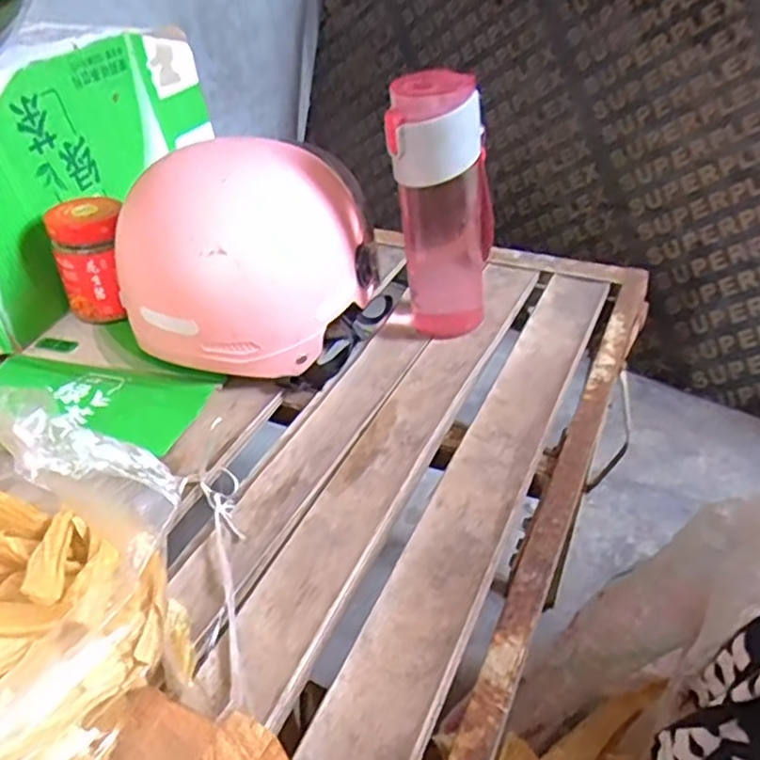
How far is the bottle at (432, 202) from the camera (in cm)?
59.2
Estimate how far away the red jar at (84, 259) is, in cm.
65.3
